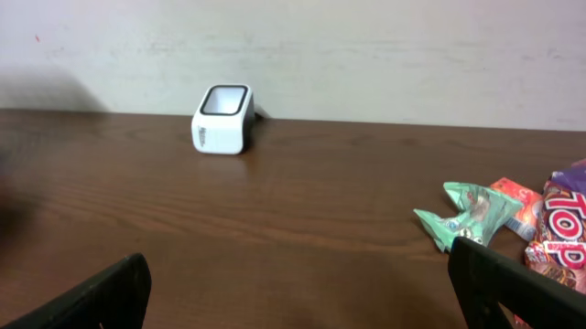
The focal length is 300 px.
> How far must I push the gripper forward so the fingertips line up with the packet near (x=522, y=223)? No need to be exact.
Approx. 192 mm
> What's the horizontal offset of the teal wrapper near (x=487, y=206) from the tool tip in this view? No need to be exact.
204 mm right
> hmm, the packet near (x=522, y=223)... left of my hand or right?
Right
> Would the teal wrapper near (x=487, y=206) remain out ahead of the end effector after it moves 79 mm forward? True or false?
True
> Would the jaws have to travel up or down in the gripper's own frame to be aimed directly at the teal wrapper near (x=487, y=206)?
Down
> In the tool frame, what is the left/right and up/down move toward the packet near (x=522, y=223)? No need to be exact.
250 mm right, then 120 mm down
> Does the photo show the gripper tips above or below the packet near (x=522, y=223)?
Below
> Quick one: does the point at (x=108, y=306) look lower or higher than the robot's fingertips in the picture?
Lower
